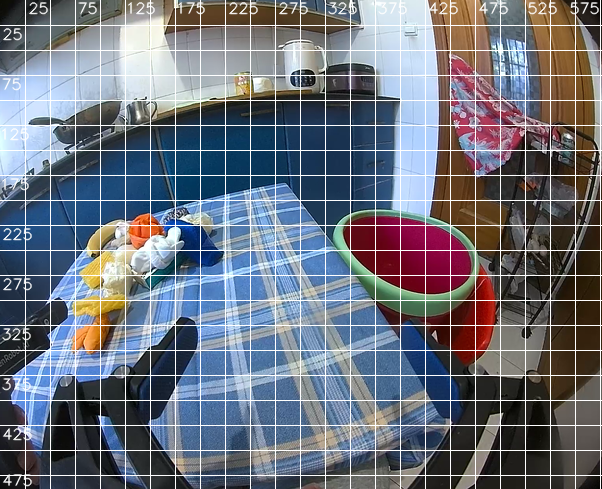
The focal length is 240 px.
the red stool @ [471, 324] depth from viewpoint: 29.7 cm
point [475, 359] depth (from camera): 24.3 cm
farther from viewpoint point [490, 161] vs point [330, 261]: point [490, 161]
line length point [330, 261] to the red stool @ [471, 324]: 25.7 cm
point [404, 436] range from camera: 12.0 cm
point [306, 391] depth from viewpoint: 16.2 cm
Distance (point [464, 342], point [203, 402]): 36.6 cm
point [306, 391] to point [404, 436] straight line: 8.6 cm
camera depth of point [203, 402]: 15.3 cm
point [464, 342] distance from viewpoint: 29.2 cm
